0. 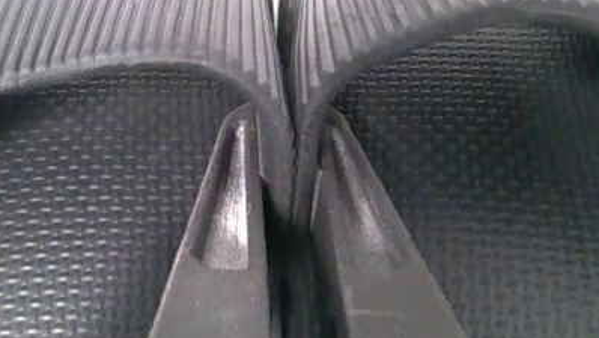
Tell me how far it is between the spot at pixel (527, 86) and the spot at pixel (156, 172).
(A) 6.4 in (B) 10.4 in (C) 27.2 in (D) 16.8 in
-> (A)
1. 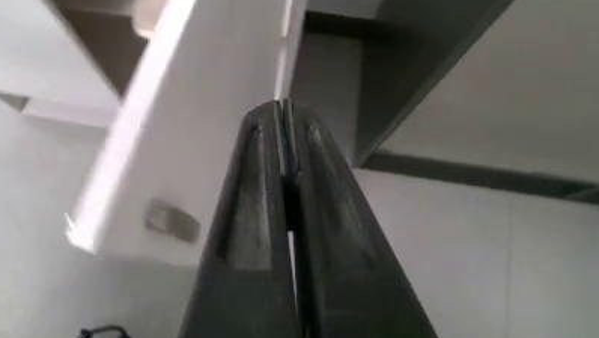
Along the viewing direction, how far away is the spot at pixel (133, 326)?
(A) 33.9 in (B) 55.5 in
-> (A)
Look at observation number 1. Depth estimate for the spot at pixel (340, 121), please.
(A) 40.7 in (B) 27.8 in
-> (A)
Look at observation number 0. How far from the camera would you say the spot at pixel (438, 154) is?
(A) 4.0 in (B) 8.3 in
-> (B)
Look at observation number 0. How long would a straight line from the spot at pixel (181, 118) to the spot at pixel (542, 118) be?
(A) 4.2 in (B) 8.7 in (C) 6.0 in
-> (C)
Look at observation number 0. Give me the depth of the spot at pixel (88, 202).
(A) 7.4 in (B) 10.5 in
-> (A)
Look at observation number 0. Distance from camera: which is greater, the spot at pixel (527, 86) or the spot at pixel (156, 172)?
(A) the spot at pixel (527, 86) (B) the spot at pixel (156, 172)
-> (A)
